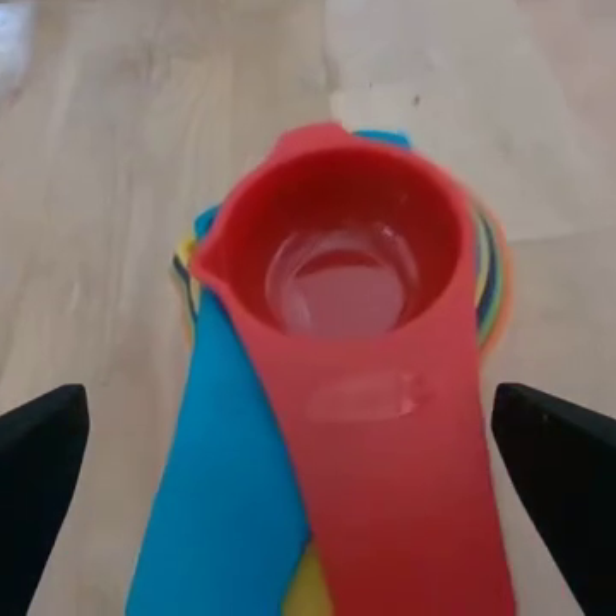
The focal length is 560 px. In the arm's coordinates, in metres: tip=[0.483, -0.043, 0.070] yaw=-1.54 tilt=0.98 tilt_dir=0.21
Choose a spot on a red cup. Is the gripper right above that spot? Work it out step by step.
Red cup: pixel (344, 257)
Where the gripper would land: (329, 500)
Offset right in the picture ≈ 0.014 m
Offset up in the picture ≈ 0.048 m
Picture right, in the arm's axes = (cos(yaw), sin(yaw)) = (cos(-1.54), sin(-1.54)) = (0.031, -1.000)
Picture up, in the arm's axes = (-sin(yaw), cos(yaw)) = (1.000, 0.031)
Move = offset right * picture right + offset up * picture up = 0.014 * (0.031, -1.000) + 0.048 * (1.000, 0.031) = (0.048, -0.013) m
New position = tip + move = (0.483, -0.043) + (0.048, -0.013) = (0.531, -0.056) m
Distance to move = sqrt(0.048^2 + (-0.013)^2) = 0.050 m
Lined up (within 0.02 m)? 0.050 >= 0.02, so no
